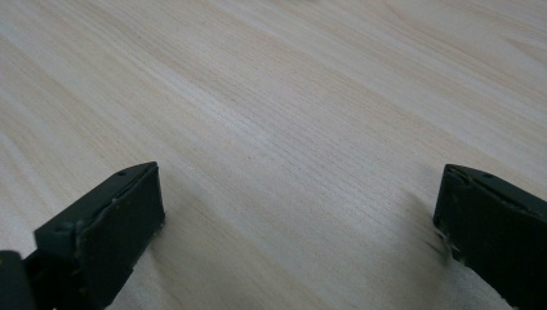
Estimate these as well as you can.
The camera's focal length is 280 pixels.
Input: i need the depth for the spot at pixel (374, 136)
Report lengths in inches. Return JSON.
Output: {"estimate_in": 5}
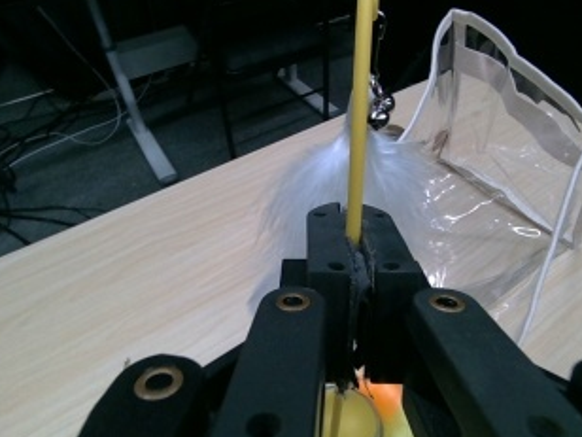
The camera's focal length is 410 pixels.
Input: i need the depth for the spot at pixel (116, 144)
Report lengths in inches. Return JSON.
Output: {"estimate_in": 72}
